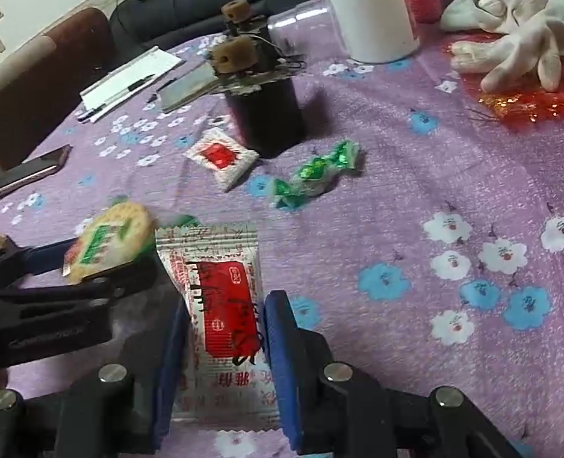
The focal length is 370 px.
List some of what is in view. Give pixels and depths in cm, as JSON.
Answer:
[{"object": "red-and-white sachet", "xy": [225, 312], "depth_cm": 11.1}]

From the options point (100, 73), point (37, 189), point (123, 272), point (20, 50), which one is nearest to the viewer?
point (123, 272)

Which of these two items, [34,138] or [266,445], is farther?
[34,138]

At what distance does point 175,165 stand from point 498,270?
0.276 meters

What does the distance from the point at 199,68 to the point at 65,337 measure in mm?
463

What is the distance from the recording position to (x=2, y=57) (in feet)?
6.090

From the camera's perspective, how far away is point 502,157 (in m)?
0.189

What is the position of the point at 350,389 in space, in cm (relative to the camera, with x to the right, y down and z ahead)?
(1.6, 3.5, 7.4)

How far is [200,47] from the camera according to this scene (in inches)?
22.68

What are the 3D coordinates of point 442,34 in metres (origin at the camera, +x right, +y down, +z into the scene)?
(0.188, -0.209, 0.345)

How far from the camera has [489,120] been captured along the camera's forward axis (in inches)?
8.99

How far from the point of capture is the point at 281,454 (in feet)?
0.472

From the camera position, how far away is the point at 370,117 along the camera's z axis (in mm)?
269

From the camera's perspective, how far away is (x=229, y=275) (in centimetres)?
12.0

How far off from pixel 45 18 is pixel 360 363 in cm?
242.0

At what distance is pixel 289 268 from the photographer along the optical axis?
217 millimetres

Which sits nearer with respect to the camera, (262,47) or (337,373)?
(337,373)
